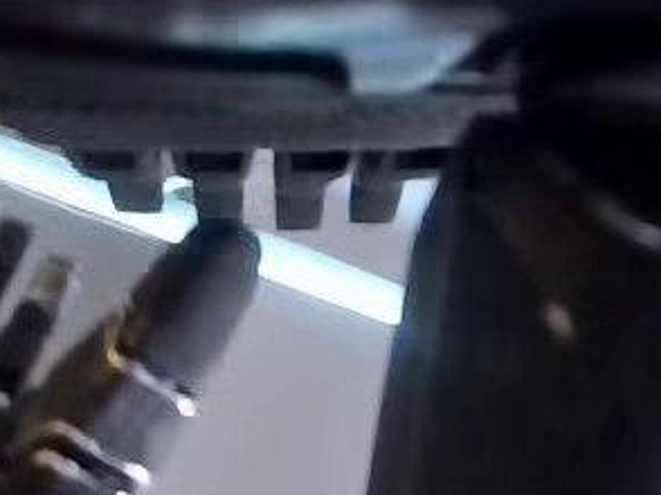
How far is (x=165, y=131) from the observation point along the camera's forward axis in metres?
0.073

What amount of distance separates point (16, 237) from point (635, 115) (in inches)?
9.16

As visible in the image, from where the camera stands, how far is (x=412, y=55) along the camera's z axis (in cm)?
5.7

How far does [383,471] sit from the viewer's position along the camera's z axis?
69 millimetres

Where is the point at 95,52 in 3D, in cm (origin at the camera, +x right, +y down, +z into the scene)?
(-2.0, -1.6, 5.6)

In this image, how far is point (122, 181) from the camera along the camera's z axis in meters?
0.098

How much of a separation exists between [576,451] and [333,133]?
0.129ft

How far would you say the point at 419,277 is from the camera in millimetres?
63

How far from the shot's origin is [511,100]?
63 millimetres

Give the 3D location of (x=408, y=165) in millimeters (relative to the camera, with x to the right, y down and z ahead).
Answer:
(11, -12, 100)

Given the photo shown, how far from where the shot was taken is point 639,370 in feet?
0.154

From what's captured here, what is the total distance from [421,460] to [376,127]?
3.3 cm

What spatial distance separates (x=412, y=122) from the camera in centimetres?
7.0

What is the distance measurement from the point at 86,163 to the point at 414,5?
0.056 m

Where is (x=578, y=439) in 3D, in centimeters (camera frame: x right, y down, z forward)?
(1.8, 1.4, 5.0)

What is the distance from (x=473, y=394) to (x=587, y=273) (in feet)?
0.047

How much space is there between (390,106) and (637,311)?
0.098 feet

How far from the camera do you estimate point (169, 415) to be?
127 mm
